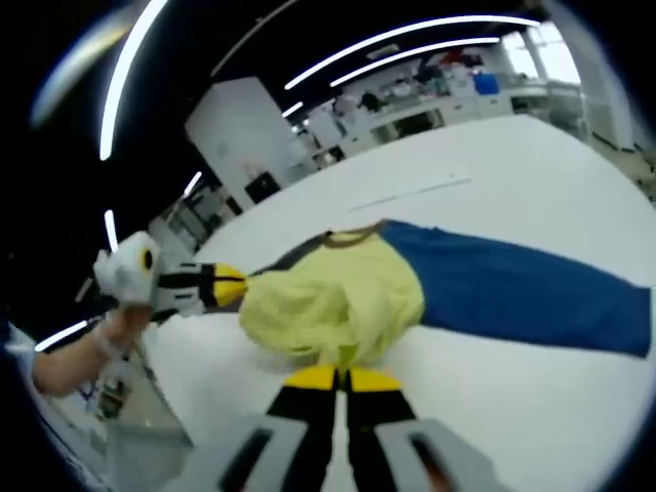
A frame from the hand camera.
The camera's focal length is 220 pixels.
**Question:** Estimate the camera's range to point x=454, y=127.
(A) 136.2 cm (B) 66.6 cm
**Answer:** B

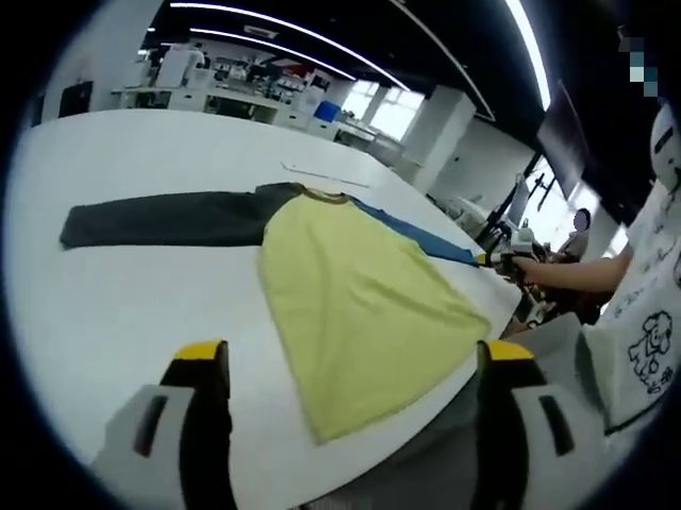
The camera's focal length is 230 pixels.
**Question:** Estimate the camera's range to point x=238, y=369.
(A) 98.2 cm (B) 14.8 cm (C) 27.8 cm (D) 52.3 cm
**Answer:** B

